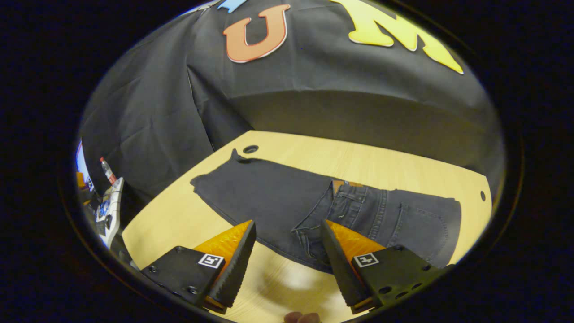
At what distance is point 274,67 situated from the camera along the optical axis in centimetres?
32.9

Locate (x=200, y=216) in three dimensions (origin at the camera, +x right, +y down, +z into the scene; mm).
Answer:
(-189, 123, 250)

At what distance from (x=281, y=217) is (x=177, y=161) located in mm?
734

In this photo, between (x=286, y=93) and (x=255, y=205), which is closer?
(x=255, y=205)

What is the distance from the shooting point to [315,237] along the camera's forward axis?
0.177m

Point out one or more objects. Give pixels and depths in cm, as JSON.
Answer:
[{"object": "cuffs", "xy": [210, 181], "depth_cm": 32.8}, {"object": "wooden table", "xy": [381, 161], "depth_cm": 32.8}]

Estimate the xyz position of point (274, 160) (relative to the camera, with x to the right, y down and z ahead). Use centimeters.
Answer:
(-3.9, -1.5, 39.6)

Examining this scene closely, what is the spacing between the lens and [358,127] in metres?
0.365

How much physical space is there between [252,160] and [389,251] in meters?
0.371

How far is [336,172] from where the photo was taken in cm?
32.2

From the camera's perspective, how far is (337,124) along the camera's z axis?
39.4cm

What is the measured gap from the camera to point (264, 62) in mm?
326

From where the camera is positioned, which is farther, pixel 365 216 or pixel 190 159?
pixel 190 159

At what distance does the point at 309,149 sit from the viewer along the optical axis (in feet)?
1.384

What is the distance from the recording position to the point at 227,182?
0.319m

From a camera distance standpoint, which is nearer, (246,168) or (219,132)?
(246,168)

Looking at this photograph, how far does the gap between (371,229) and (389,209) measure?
5.4 cm

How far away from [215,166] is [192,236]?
0.257m
